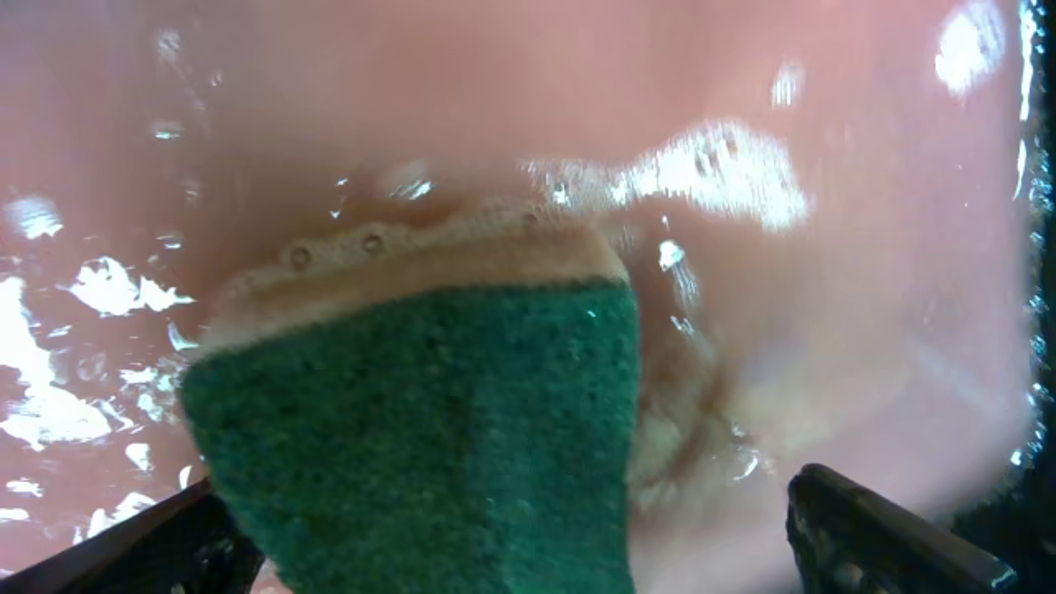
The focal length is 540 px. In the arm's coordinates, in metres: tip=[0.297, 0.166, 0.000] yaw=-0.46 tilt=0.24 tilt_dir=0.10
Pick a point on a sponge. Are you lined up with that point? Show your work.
Sponge: at (398, 335)
Spot straight below the gripper: (517, 464)
Offset right in the picture ≈ -0.020 m
Offset up in the picture ≈ 0.036 m
Picture right, in the arm's axes = (cos(yaw), sin(yaw)) = (cos(-0.46), sin(-0.46)) = (0.896, -0.444)
Picture up, in the arm's axes = (-sin(yaw), cos(yaw)) = (0.444, 0.896)
Move = offset right · picture right + offset up · picture up = -0.020 · (0.896, -0.444) + 0.036 · (0.444, 0.896) = (-0.002, 0.041) m
Target = tip + move = (0.297, 0.166) + (-0.002, 0.041) = (0.295, 0.207) m
Distance to move = √((-0.002)² + 0.041²) = 0.041 m
Lined up (within 0.02 m)? 0.041 ≥ 0.02, so no
